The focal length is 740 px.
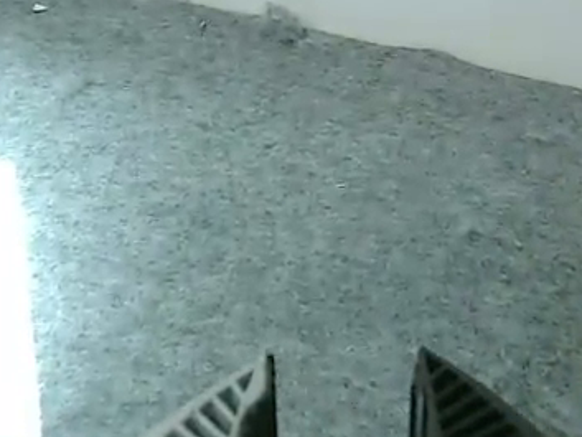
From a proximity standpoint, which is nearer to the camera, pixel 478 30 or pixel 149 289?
pixel 149 289

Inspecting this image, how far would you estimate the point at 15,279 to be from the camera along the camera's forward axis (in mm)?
355

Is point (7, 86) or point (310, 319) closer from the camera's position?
point (310, 319)

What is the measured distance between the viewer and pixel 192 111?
45.7 centimetres

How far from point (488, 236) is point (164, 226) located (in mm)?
168

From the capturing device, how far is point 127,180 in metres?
0.410

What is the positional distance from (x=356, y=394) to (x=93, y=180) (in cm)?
19.1

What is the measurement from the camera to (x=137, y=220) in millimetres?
387

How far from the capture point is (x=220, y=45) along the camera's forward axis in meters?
0.511

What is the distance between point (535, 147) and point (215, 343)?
0.232 m

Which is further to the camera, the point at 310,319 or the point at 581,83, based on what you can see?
the point at 581,83

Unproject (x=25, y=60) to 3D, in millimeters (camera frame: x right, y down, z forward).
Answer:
(-166, -99, 493)

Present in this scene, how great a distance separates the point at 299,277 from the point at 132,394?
0.317 ft

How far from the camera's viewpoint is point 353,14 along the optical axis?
0.559m

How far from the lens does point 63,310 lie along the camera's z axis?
0.341 meters

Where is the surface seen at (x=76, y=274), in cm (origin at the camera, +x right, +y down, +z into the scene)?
(-10.0, 2.7, 35.8)

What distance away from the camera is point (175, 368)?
0.318 m

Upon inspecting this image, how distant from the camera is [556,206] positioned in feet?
1.314

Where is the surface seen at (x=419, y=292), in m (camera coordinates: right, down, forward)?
(0.062, 0.036, 0.354)

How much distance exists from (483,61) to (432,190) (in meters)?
0.180

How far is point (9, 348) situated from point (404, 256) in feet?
0.608
